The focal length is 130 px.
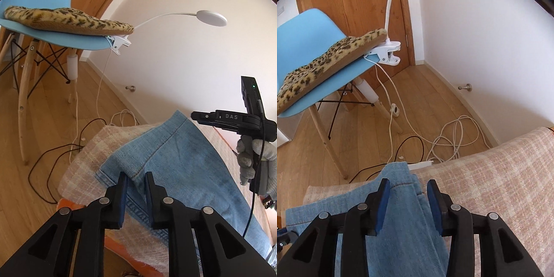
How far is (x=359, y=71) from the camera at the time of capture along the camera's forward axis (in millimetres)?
287

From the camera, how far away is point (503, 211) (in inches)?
4.61

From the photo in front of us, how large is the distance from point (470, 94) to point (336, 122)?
2.794 ft

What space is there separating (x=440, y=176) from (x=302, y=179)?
83.6 centimetres

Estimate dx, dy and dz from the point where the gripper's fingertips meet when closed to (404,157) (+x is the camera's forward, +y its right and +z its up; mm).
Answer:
(448, -43, -37)

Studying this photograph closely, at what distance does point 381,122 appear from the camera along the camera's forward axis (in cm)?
70.8

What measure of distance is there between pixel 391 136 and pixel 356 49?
459 mm

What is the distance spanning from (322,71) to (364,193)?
27.9 cm

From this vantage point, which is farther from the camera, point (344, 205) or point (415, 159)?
point (415, 159)

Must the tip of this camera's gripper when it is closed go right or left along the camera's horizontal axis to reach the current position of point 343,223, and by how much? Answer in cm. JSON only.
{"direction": "left", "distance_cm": 3.4}

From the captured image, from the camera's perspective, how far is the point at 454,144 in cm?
60.3

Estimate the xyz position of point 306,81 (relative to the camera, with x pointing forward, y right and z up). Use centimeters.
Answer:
(20.0, -24.5, 13.8)

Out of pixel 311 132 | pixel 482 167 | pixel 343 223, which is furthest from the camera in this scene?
pixel 311 132

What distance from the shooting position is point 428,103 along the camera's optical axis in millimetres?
789

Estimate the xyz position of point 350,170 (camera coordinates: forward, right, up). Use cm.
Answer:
(54.8, -30.3, -14.7)

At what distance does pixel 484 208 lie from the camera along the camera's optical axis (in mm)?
124

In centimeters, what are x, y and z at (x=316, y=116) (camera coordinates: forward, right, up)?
(36.5, -35.0, 8.5)

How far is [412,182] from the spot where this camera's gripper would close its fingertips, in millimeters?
6

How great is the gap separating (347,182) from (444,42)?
1.00 metres

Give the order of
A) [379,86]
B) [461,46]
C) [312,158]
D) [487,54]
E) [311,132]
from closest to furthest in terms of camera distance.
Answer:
1. [487,54]
2. [461,46]
3. [312,158]
4. [311,132]
5. [379,86]

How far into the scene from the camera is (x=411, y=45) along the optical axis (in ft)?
3.31

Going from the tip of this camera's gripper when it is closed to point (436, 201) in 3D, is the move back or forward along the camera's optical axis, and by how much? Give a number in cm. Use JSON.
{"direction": "back", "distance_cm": 4.4}

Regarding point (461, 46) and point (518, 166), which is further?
point (461, 46)

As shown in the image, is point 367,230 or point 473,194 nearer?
point 367,230

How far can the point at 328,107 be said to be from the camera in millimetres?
896

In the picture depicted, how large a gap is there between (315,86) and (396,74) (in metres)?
0.95

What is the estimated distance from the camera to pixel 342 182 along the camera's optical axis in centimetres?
54.2
